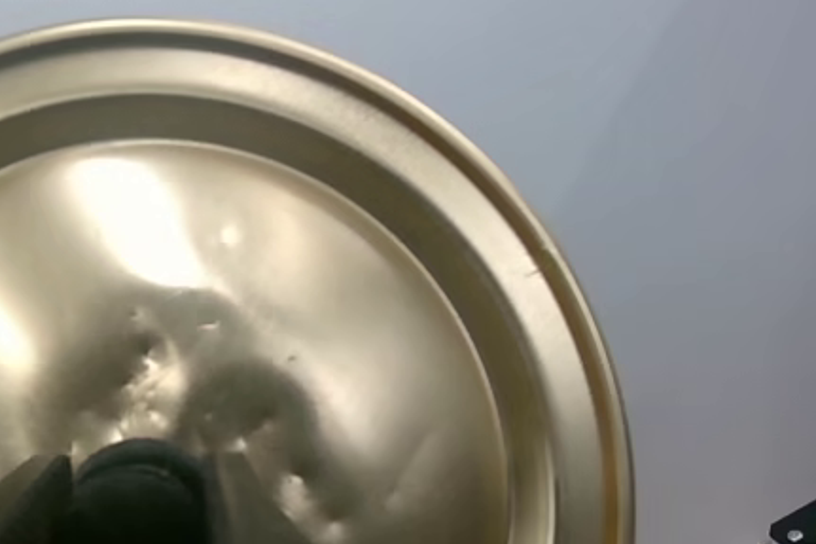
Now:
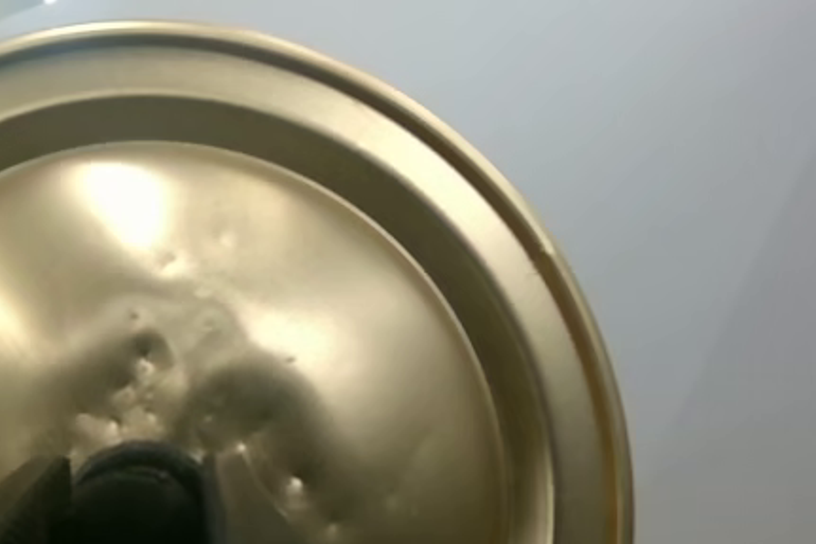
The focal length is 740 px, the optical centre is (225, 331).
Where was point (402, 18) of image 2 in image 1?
out of view
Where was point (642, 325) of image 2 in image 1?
[533, 119]
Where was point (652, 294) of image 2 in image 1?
[546, 85]
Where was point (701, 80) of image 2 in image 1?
out of view
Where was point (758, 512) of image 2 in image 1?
[617, 322]
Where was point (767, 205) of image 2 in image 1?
out of view
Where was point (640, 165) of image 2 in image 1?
out of view
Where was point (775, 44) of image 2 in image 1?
out of view
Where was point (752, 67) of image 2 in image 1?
out of view
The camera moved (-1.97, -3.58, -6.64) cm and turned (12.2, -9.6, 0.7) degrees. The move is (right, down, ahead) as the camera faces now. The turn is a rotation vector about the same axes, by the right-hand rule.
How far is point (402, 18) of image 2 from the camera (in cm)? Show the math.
Same point in image 1: out of view, so can't triangulate
Depth by eye ≈ 49.9 cm
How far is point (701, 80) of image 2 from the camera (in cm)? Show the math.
Same point in image 1: out of view, so can't triangulate
Depth by eye ≈ 51.9 cm
